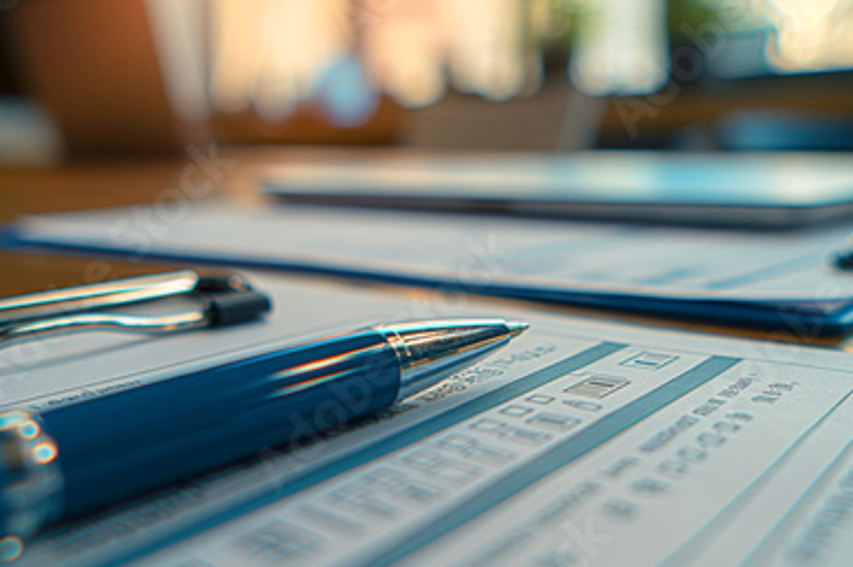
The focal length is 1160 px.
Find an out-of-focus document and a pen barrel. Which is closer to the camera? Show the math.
Out-of-focus document: pixel (506, 256), depth ≈ 28.4 cm
Pen barrel: pixel (218, 418), depth ≈ 14.6 cm
Comparison: 14.6 < 28.4
Closer to the camera: pen barrel
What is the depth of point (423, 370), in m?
0.165
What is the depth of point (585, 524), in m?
0.137
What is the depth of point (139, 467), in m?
0.139
